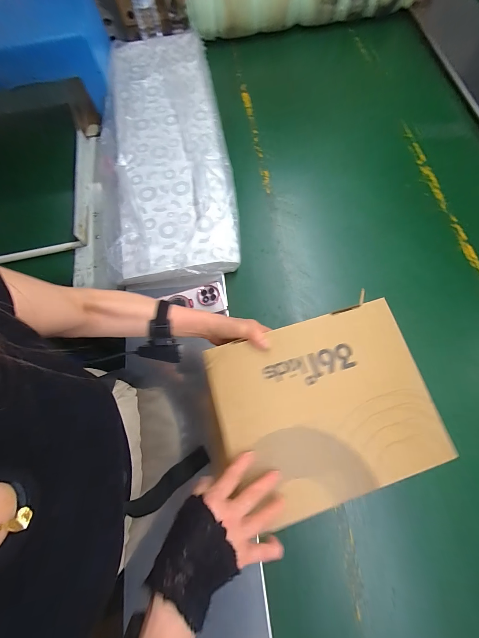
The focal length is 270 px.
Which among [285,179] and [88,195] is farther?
[88,195]

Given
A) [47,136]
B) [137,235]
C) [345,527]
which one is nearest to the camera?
[345,527]

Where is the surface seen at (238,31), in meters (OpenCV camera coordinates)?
(-0.005, -1.080, 0.945)

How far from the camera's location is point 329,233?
678 millimetres

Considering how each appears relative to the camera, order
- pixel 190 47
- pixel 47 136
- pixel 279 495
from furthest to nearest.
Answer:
pixel 47 136, pixel 190 47, pixel 279 495

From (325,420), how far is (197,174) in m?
0.646

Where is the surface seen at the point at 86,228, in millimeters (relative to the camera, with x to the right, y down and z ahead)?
(-454, -271, 784)

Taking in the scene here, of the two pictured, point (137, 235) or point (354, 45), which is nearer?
point (137, 235)

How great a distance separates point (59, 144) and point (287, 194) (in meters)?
1.106

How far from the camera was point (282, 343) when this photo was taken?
1.368 ft

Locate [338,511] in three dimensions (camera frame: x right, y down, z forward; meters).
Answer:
(0.186, 0.359, 0.545)

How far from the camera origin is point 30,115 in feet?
3.497

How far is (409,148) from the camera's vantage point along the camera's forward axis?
77.4 centimetres

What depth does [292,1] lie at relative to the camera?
0.883 m

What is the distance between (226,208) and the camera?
672 mm

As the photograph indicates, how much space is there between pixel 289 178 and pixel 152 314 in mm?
596

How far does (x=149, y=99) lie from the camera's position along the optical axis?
798mm

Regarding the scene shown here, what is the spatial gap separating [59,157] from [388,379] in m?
1.555

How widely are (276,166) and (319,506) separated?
0.806 metres

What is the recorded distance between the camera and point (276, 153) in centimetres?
79.3

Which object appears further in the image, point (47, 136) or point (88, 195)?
point (47, 136)

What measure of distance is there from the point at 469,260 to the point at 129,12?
55.38 inches

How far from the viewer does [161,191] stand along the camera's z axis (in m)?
0.681
